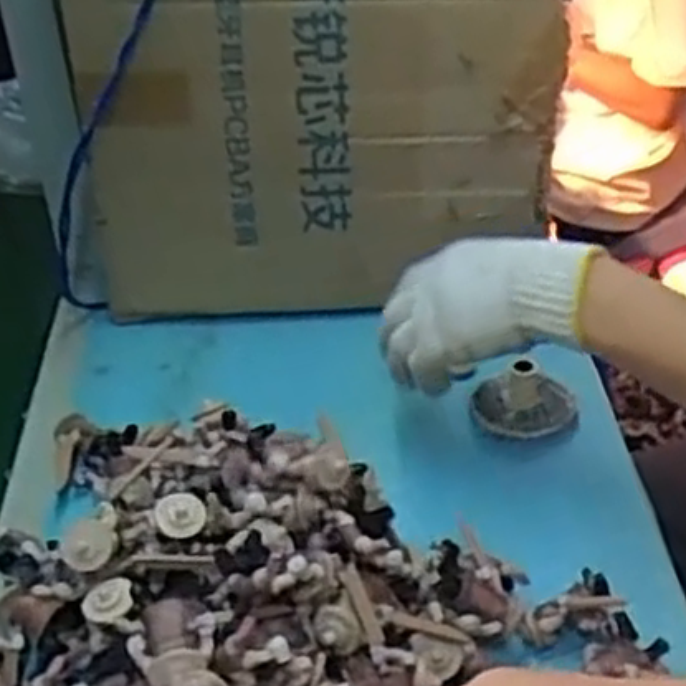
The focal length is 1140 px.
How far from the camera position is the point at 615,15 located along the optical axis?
1350 mm

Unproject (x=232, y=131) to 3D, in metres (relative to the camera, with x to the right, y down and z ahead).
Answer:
(-0.085, -0.164, 0.898)

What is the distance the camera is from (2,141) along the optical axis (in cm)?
111.9

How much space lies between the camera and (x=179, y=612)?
58.1cm

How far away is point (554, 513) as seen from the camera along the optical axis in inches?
29.99

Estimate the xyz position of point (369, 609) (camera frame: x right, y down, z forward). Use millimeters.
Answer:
(14, 141, 602)

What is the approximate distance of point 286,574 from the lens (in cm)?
58.4

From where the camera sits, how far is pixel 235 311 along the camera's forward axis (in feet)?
3.25

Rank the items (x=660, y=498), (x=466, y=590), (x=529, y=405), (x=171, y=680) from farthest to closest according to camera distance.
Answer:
(x=660, y=498)
(x=529, y=405)
(x=466, y=590)
(x=171, y=680)

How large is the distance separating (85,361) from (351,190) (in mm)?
256

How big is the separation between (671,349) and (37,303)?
701mm

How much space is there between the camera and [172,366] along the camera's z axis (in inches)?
37.81

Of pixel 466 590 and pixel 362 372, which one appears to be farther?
pixel 362 372

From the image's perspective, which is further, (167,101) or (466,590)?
(167,101)

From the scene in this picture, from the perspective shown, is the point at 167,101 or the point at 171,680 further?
the point at 167,101

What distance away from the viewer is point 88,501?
2.585ft

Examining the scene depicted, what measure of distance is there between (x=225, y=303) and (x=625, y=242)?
0.73 metres

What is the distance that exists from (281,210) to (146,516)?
0.35 metres

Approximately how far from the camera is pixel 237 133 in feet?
2.94

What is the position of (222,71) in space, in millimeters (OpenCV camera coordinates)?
(-90, -205, 876)

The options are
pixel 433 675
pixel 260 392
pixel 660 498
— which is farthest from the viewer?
pixel 660 498

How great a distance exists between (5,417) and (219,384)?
30.1 cm

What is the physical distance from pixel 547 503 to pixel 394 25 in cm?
37.6
